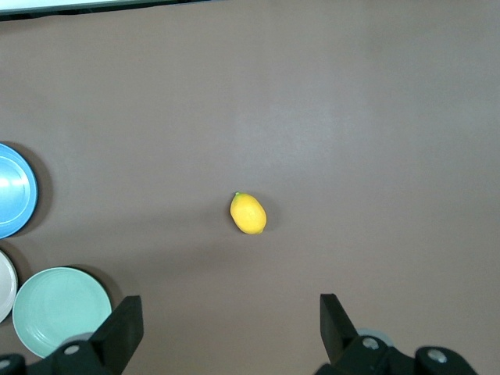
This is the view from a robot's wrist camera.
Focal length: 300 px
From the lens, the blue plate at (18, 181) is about 60.5 centimetres away.
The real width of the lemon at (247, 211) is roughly 7.5 centimetres.
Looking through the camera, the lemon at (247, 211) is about 58.0 centimetres away.
